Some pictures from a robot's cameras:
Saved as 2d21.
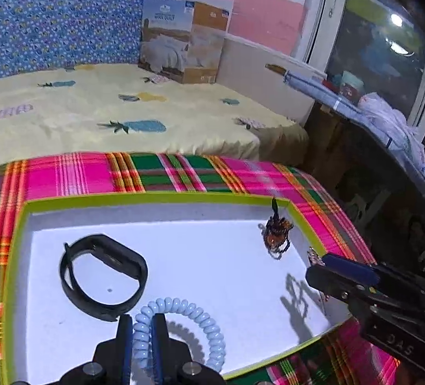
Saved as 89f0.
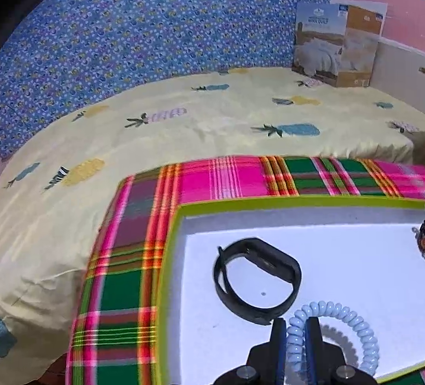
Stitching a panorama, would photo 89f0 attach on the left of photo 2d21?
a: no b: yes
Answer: b: yes
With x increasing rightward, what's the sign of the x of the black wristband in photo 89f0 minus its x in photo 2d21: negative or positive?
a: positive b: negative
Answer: a: positive
